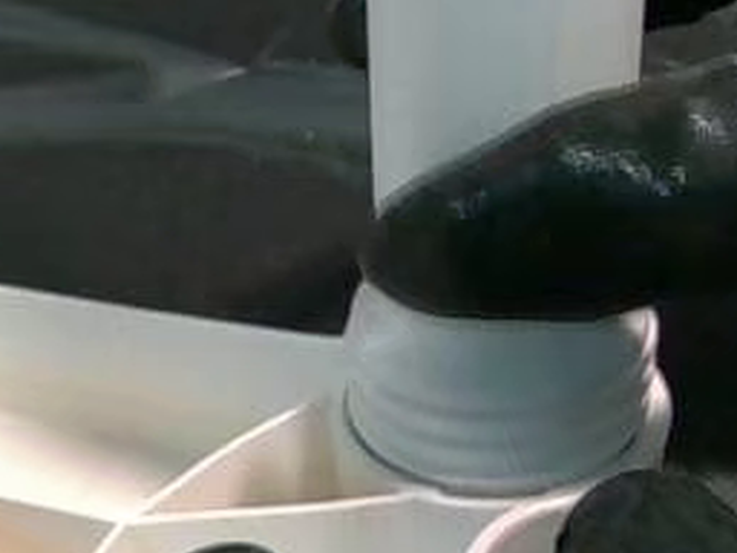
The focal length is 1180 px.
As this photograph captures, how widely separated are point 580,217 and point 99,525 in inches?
3.10

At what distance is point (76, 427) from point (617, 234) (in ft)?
0.42

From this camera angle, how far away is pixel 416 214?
0.15 metres

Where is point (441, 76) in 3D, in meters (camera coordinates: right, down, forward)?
(0.009, -0.024, 0.147)

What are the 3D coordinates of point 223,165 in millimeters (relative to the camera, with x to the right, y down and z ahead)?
(-36, -26, 289)

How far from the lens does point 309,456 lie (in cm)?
18.5

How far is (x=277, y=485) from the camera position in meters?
0.18

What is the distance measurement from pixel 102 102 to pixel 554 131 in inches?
8.28

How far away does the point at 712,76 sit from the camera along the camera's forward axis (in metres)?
0.14

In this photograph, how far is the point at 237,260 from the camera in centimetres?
25.5

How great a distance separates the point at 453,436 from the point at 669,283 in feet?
0.13

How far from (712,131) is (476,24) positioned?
30 millimetres

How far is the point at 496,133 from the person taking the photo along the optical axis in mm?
147

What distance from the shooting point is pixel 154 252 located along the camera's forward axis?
10.28 inches

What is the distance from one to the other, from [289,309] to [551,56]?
4.27 inches

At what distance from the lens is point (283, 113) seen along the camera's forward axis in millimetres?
308

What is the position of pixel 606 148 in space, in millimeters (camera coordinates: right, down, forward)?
(27, -14, 138)

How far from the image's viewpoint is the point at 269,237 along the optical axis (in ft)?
0.86
